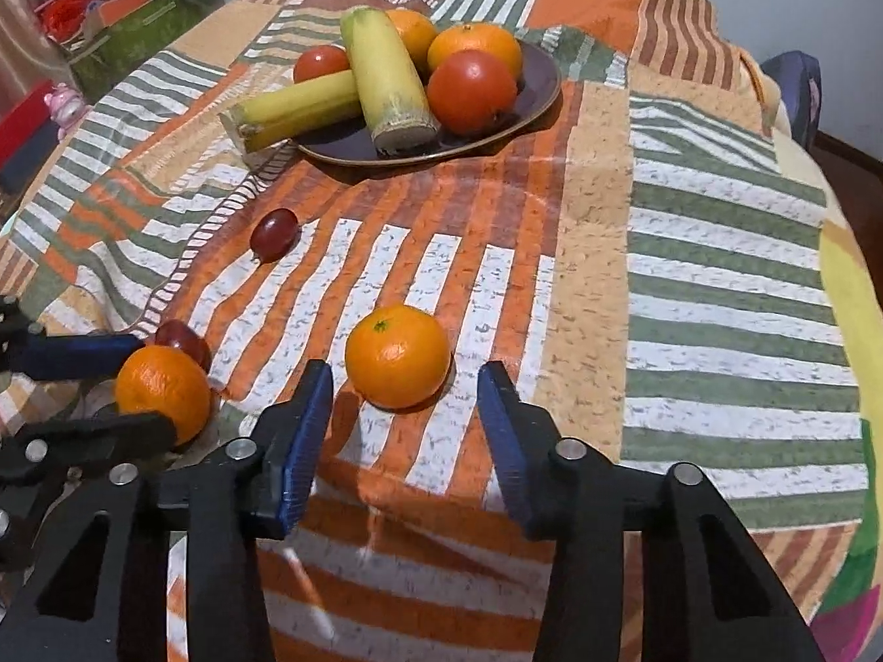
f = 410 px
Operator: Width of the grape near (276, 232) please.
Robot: ~2.7 centimeters
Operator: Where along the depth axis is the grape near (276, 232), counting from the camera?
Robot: ~18.9 centimeters
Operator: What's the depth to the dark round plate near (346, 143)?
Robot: ~24.7 centimeters
